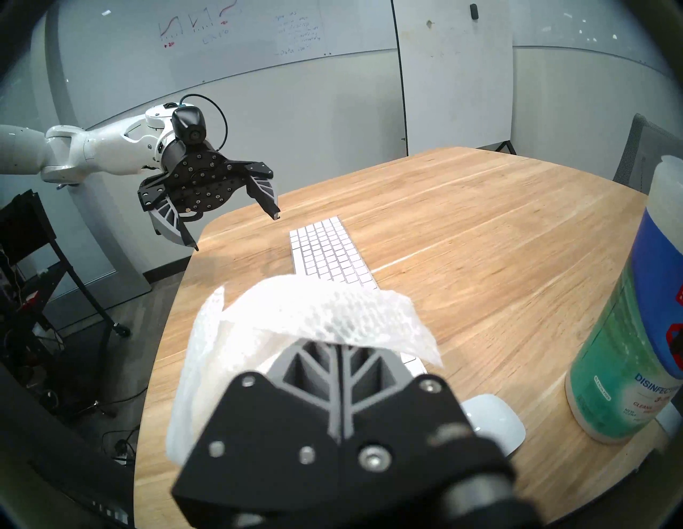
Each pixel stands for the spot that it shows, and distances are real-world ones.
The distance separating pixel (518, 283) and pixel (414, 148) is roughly 1.93m.
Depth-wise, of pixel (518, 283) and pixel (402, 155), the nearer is pixel (518, 283).
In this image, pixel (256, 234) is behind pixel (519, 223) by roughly 0.15m.
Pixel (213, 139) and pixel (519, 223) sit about 1.86m from each other.
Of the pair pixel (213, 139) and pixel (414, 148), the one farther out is pixel (414, 148).
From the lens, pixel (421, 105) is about 1.84m away.
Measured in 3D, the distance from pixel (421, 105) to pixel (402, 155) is 0.49m.
